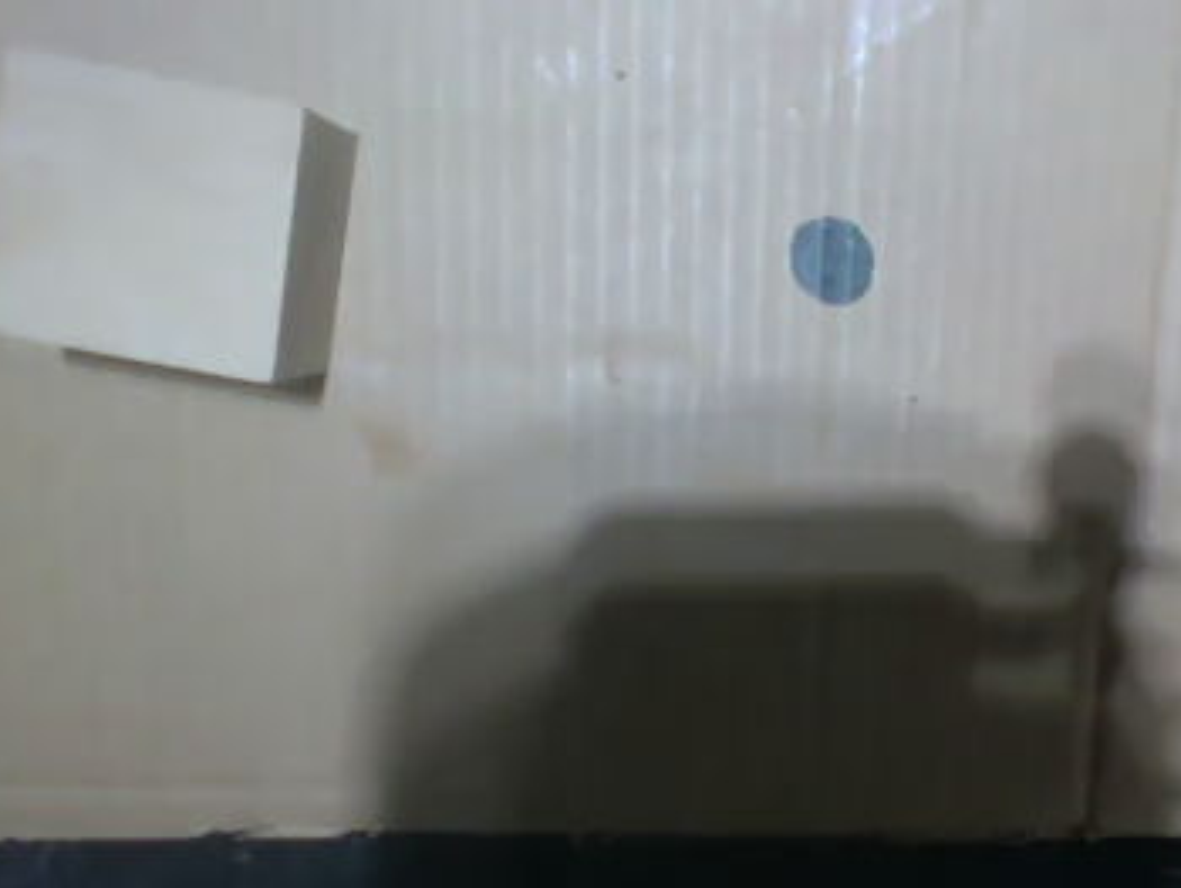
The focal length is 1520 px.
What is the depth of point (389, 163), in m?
0.374
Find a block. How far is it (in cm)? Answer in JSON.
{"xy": [170, 184], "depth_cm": 31.3}
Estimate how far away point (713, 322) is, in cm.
39.0
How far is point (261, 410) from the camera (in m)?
0.384
